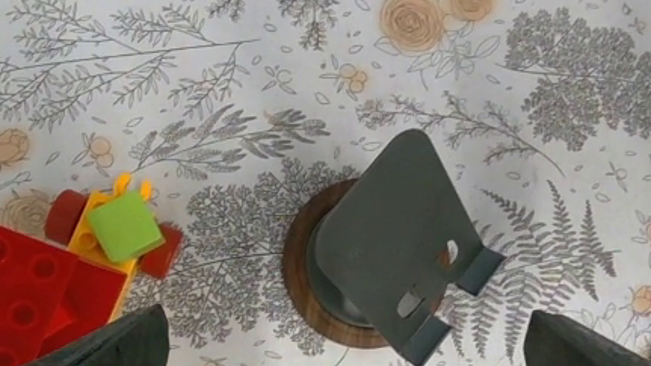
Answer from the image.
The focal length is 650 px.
Q1. Ignore everything else; how wide is the green block @ [121, 220]?
A1. 0.025 m.

Q2. Where along the depth axis is the green block @ [121, 220], counting from the camera?
A2. 0.285 m.

